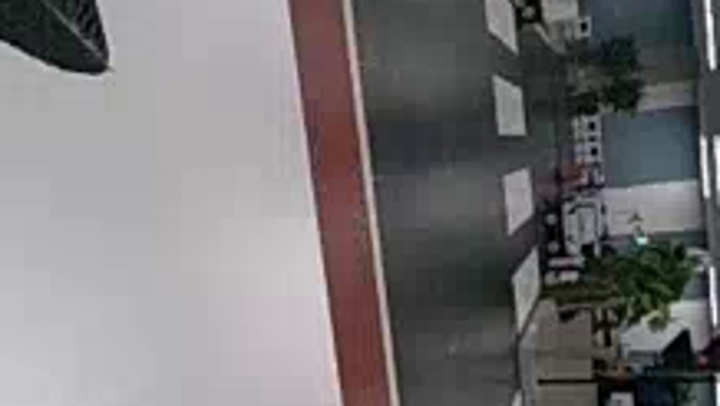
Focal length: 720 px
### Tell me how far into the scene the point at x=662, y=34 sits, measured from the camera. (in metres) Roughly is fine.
The depth of the point at x=662, y=34 is 12.9 meters.

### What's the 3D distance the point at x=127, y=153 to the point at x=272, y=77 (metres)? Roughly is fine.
In the real scene, the point at x=127, y=153 and the point at x=272, y=77 are separated by 0.2 meters, point to point.

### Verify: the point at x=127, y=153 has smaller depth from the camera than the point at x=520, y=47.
Yes.

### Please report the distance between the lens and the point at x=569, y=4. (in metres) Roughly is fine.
The z-distance from the camera to the point at x=569, y=4 is 8.7 meters.

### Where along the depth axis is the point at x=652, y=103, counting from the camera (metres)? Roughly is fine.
From the viewpoint of this photo, the point at x=652, y=103 is 13.2 meters away.

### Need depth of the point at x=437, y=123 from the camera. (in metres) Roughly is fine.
The range from the camera to the point at x=437, y=123 is 4.5 meters.

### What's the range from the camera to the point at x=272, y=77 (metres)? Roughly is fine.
The camera is separated from the point at x=272, y=77 by 0.6 meters.

